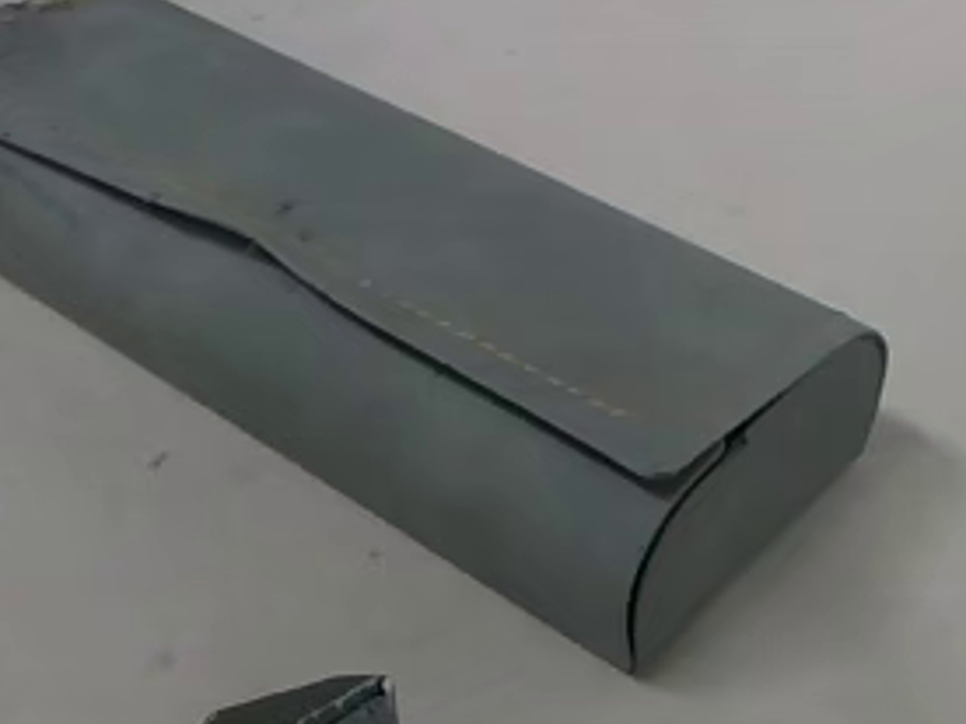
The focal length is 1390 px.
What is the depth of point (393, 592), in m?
0.179
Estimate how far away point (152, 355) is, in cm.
20.0
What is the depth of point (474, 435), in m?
0.165
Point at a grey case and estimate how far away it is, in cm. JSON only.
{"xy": [586, 407], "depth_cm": 15.9}
